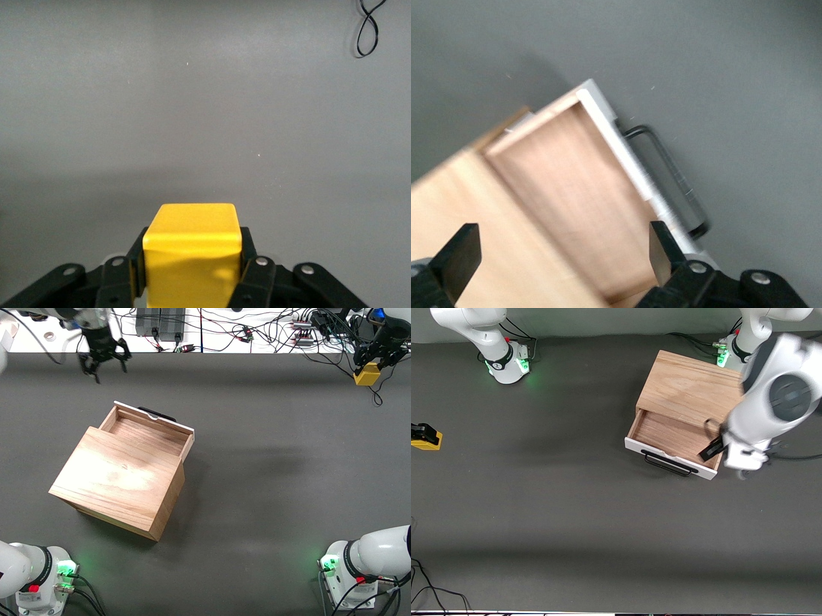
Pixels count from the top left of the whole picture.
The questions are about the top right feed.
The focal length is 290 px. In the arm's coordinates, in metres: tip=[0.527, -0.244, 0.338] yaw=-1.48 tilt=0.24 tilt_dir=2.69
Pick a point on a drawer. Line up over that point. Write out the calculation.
Drawer: pixel (567, 195)
Where the gripper would land: (597, 131)
Error right in the picture ~ -0.043 m
Error up in the picture ~ -0.096 m
Picture right, in the arm's axes = (cos(yaw), sin(yaw)) = (cos(-1.48), sin(-1.48)) = (0.091, -0.996)
Picture up, in the arm's axes = (-sin(yaw), cos(yaw)) = (0.996, 0.091)
Move = error right * picture right + error up * picture up = -0.043 * (0.091, -0.996) + (-0.096) * (0.996, 0.091) = (-0.100, 0.034) m
Goal = tip + move = (0.527, -0.244) + (-0.100, 0.034) = (0.427, -0.210) m
Length of the move = sqrt((-0.100)**2 + 0.034**2) = 0.106 m
Lined up to begin with (within 0.02 m)? 0.106 >= 0.02, so no
